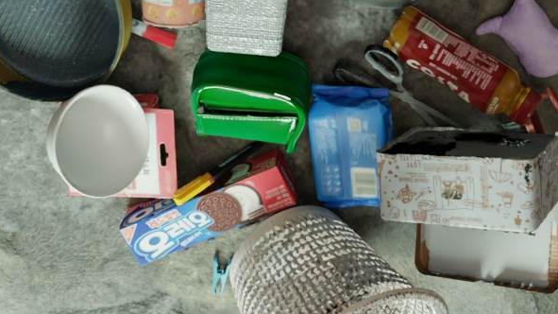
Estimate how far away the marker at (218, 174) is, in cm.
100.0
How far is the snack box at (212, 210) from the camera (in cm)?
102.3
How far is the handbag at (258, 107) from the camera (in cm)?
95.5
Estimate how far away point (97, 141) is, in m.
0.889
